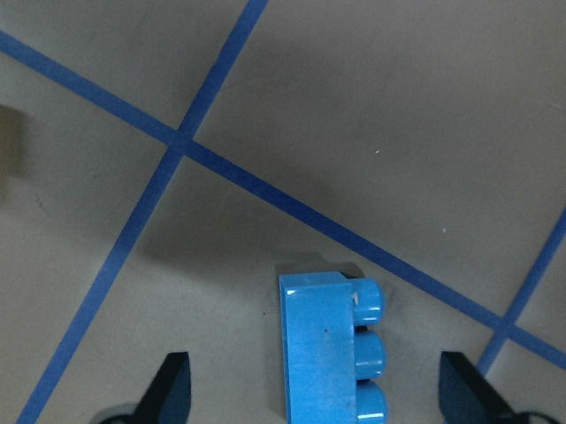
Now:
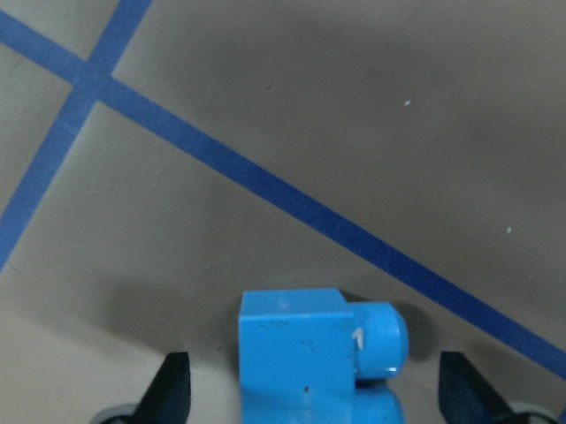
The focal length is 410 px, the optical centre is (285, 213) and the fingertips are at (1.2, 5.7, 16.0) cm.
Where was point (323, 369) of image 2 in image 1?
[335, 317]
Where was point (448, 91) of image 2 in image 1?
[402, 144]
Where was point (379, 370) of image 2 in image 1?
[368, 318]
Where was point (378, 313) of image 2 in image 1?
[367, 284]
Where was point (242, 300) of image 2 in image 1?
[279, 280]
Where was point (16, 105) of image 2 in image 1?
[131, 160]
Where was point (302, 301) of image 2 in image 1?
[319, 278]
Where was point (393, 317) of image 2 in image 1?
[375, 286]
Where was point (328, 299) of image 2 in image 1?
[334, 277]
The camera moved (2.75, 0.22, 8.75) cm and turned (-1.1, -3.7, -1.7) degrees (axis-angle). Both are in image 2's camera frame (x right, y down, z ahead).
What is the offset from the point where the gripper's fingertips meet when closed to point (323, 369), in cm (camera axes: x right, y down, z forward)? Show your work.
Same point in image 1: (335, 317)
Lens distortion: small
Without the rotation = (335, 317) rotated by (1.1, 3.7, 1.7) degrees = (359, 311)
Shift in y = 311 - 369 = -58 px
Pixels from centre = 311 - 213 = 98 px
Depth = (focal length · move down - pixels from centre · move ahead) / shift = (410 · 0.22 - 98 · 8.75) / (-58) = (90.2 - 857.5) / (-58) = -767.3 / (-58) = 13.2 cm
Right of the camera = (x - centre x) · depth / focal length = (323 - 285) · 13.2 / 410 = 1.2 cm
Down from the camera = (y - centre y) · depth / focal length = (369 - 213) · 13.2 / 410 = 5.0 cm
Offset = (right, down, depth) - fingertips = (1.2, 5.0, 13.2) - (1.2, 5.7, 16.0) = (0.0, -0.7, -2.8) cm
Between the fingers? maybe
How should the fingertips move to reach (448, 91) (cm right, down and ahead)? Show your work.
Same point in image 1: (402, 144)
Lens distortion: small
Without the rotation = (402, 144) rotated by (1.1, 3.7, 1.7) degrees = (434, 138)
Shift in y = 138 - 91 = 47 px
Pixels from centre = 138 - 213 = -75 px
Depth = (focal length · move down - pixels from centre · move ahead) / shift = (410 · 0.22 - (-75) · 8.75) / 47 = (90.2 - (-656.25)) / 47 = 746.45 / 47 = 15.9 cm
Right of the camera = (x - centre x) · depth / focal length = (448 - 285) · 15.9 / 410 = 6.3 cm
Down from the camera = (y - centre y) · depth / focal length = (91 - 213) · 15.9 / 410 = -4.7 cm
Offset = (right, down, depth) - fingertips = (6.3, -4.7, 15.9) - (1.2, 5.7, 16.0) = (5.1, -10.4, -0.1) cm
Between the fingers? no
